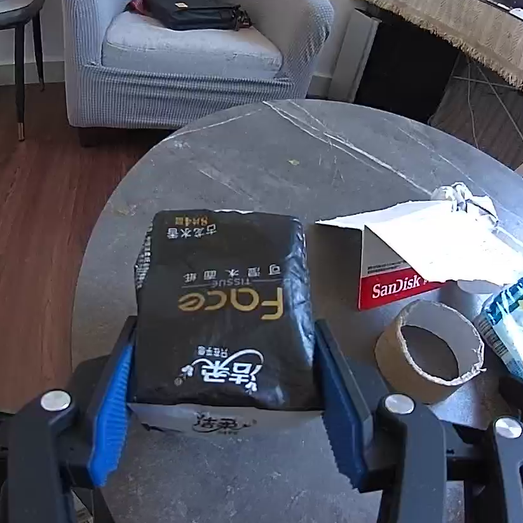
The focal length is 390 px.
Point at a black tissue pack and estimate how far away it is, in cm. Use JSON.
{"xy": [223, 350], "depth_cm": 9.9}
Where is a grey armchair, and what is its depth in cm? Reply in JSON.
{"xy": [135, 72], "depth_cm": 92.0}
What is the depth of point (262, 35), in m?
1.09
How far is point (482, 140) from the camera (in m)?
1.32
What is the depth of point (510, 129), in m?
1.19
